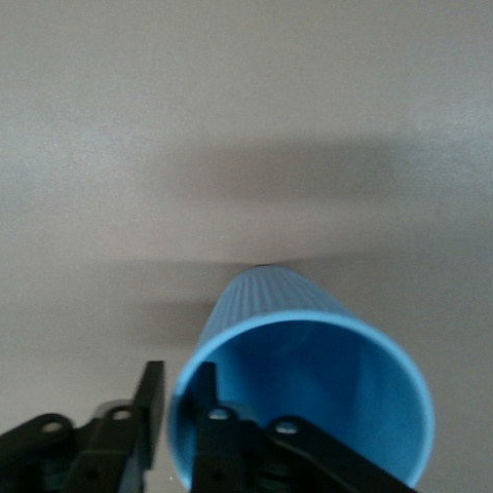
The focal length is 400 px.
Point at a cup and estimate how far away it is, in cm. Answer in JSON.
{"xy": [290, 353], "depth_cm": 21.8}
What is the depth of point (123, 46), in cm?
19.2
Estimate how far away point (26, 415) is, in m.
0.238
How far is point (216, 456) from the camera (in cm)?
9.2
